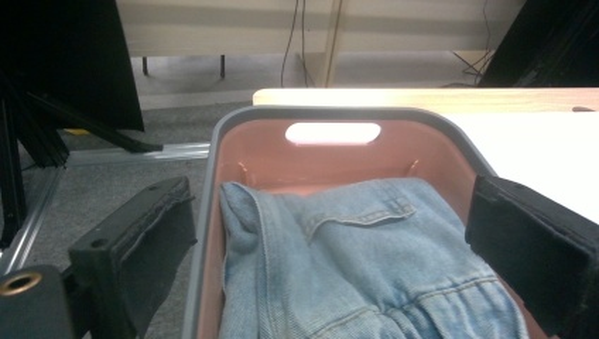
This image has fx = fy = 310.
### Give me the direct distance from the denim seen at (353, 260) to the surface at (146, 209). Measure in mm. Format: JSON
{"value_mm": 143}

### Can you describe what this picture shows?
A robot gripper's dark fingers are on either side of a bin with a grey rim that holds a blue garment, next to a white table with a wooden edge.

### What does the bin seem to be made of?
It seems to be made of plastic.

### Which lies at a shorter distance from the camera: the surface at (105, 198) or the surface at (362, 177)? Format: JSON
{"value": "surface at (362, 177)"}

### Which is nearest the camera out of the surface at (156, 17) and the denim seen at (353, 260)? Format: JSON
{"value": "denim seen at (353, 260)"}

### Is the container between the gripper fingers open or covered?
Open at the top

